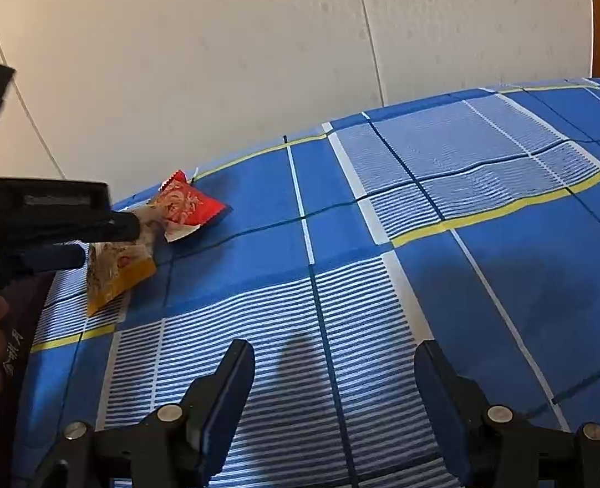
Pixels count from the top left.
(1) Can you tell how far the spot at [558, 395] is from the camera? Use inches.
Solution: About 3.6 inches.
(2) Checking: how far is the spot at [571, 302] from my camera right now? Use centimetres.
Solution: Looks like 11.5 centimetres.
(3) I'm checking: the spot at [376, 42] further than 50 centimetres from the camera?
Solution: No
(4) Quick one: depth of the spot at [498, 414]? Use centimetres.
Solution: Maybe 6.6 centimetres.
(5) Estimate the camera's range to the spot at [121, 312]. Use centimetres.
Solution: Maybe 20.4 centimetres.
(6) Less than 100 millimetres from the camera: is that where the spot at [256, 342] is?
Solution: No
